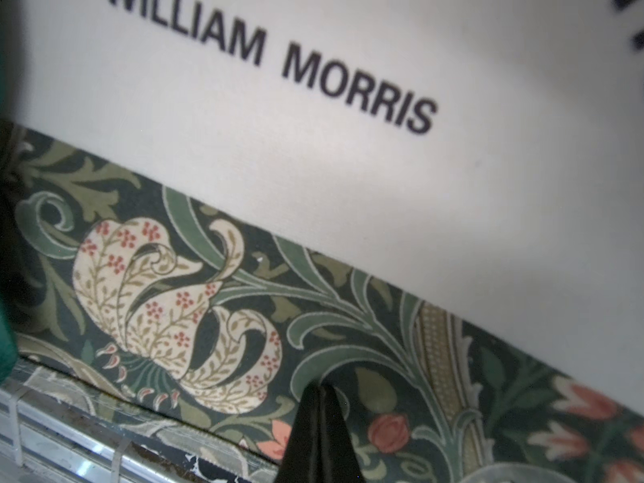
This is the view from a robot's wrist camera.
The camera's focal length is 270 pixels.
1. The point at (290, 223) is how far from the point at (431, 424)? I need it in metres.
0.073 metres
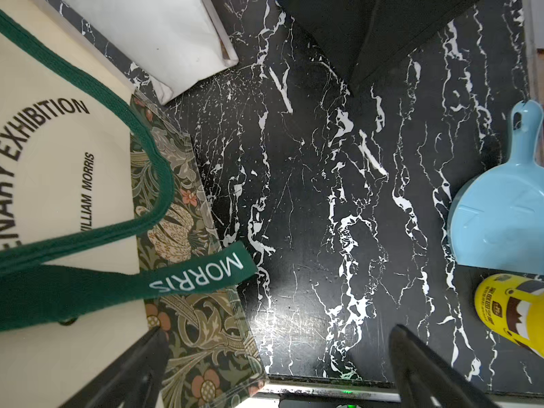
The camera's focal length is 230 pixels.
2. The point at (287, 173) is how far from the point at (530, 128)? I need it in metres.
0.318 metres
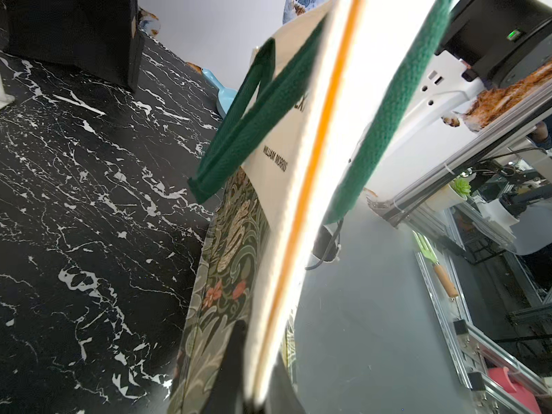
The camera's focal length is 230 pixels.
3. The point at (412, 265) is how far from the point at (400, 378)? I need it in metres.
0.311 metres
